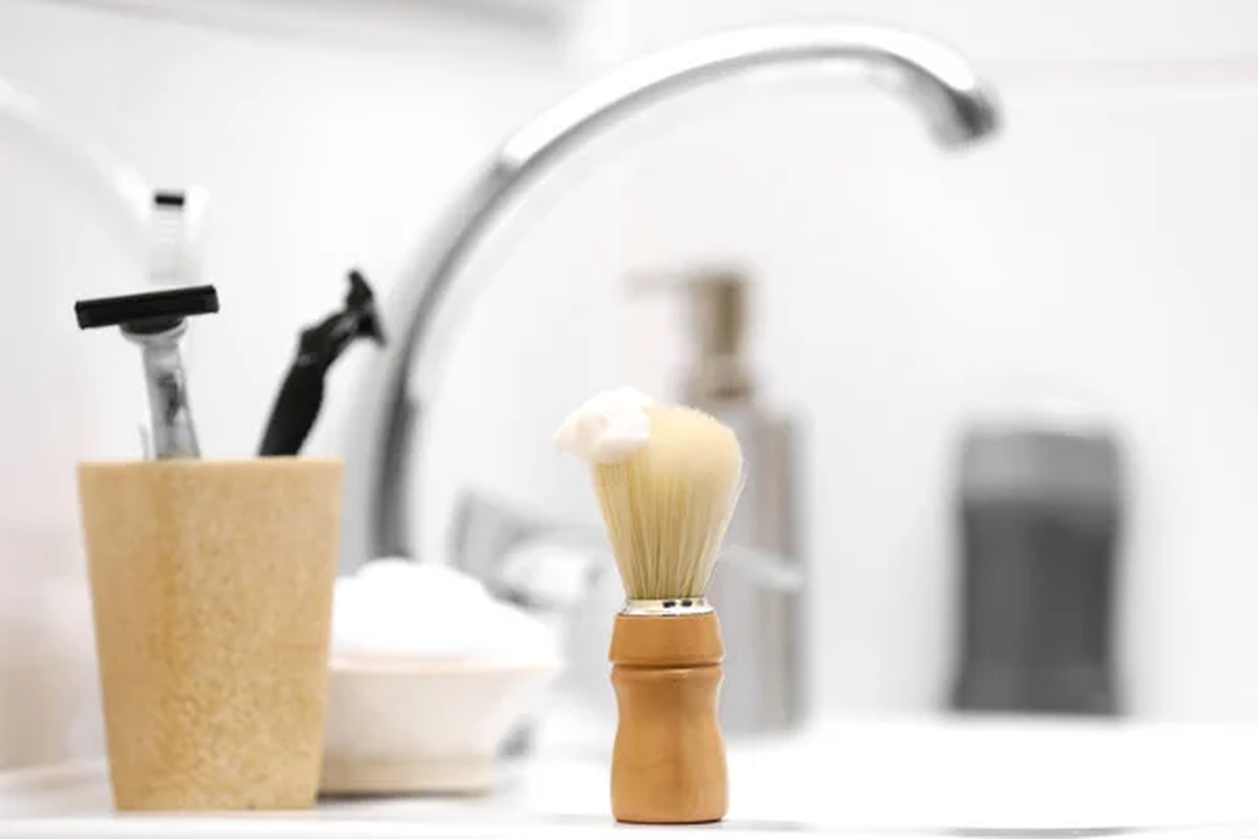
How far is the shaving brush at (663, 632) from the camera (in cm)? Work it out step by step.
Edge pixels: (636, 389), (699, 823)
Actual span across the view ≈ 11.7 cm
Span in the image = √((699 − 636)² + (823 − 389)²) = 439 px
Focal length ≈ 3610 px
Distance = focal length × actual span / span in the image = 3610 × 11.7 / 439 = 96.2 cm
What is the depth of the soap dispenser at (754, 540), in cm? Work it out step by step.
Edge pixels: (693, 270), (786, 730)
Actual span across the view ≈ 17.8 cm
Span in the image = √((786 − 693)² + (730 − 270)²) = 469 px
Distance = focal length × actual span / span in the image = 3610 × 17.8 / 469 = 137.0 cm
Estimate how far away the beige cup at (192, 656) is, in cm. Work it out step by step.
Edge pixels: (207, 461), (207, 811)
Actual span across the view ≈ 9.8 cm
Span in the image = 811 − 461 = 350 px
Distance = focal length × actual span / span in the image = 3610 × 9.8 / 350 = 101.1 cm
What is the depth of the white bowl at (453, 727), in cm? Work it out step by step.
Edge pixels: (328, 681), (553, 679)
Actual span across the view ≈ 6.7 cm
Span in the image = √((553 − 328)² + (681 − 679)²) = 225 px
Distance = focal length × actual span / span in the image = 3610 × 6.7 / 225 = 107.5 cm
